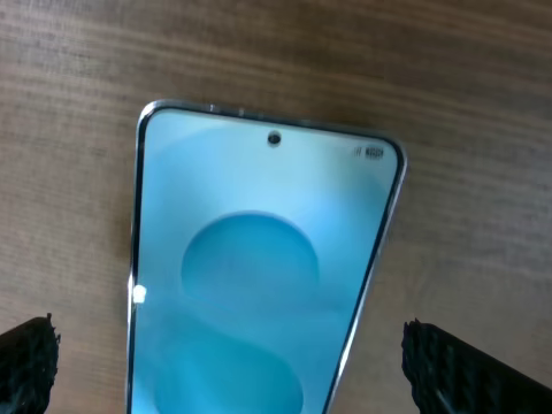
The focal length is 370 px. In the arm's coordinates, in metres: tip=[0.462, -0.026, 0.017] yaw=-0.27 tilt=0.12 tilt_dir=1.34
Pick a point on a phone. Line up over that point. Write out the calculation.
Phone: pixel (266, 191)
Where the gripper would land: (235, 294)
Error right in the picture ≈ 0.008 m
Error up in the picture ≈ 0.033 m
Picture right, in the arm's axes = (cos(yaw), sin(yaw)) = (cos(-0.27), sin(-0.27)) = (0.964, -0.267)
Picture up, in the arm's axes = (-sin(yaw), cos(yaw)) = (0.267, 0.964)
Move = error right · picture right + error up · picture up = 0.008 · (0.964, -0.267) + 0.033 · (0.267, 0.964) = (0.017, 0.030) m
Target = tip + move = (0.462, -0.026) + (0.017, 0.030) = (0.479, 0.004) m
Length of the move = √(0.017² + 0.030²) = 0.034 m
Lined up before the move (within 0.02 m)? 0.034 ≥ 0.02, so no
